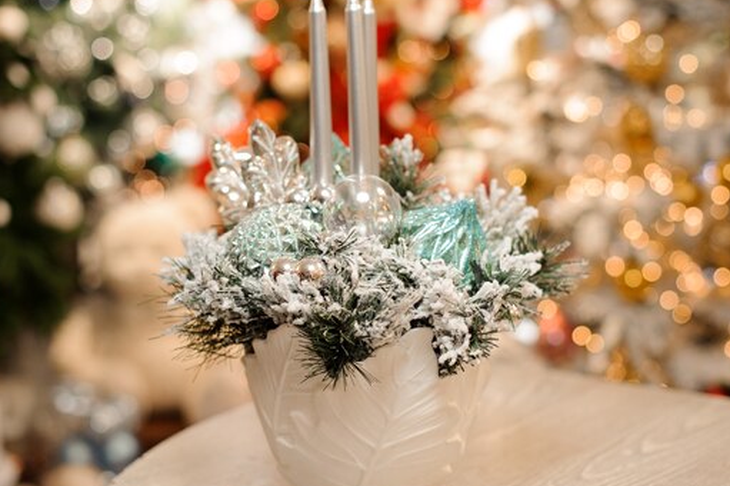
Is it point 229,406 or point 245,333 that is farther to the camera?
point 229,406

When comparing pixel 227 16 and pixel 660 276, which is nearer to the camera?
pixel 660 276

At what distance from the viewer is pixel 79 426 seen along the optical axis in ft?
8.51

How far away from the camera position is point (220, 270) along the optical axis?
86 centimetres

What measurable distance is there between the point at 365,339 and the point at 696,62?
6.08ft

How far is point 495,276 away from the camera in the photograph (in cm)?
88

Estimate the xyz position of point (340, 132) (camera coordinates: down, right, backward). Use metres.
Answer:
(-0.32, -0.07, -2.78)

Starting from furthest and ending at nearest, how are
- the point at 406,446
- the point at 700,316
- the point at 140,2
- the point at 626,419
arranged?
the point at 140,2
the point at 700,316
the point at 626,419
the point at 406,446

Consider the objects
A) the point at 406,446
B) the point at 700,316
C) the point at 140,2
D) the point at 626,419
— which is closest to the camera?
the point at 406,446

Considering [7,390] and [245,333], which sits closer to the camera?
[245,333]

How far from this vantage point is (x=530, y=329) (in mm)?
2658

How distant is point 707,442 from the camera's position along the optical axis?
1138mm

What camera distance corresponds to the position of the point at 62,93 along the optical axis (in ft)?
8.61

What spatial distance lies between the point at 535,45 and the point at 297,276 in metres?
1.98

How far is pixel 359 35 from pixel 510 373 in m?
0.70

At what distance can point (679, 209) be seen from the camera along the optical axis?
239cm

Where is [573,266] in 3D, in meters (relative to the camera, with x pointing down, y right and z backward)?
(0.03, 0.22, -1.01)

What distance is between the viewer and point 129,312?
2.81m

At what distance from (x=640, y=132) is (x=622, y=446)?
144 cm

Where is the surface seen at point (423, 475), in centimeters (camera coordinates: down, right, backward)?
(22, 6, -92)

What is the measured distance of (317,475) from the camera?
2.98ft

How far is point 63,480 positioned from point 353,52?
1.82 metres

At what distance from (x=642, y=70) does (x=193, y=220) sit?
1.31 meters
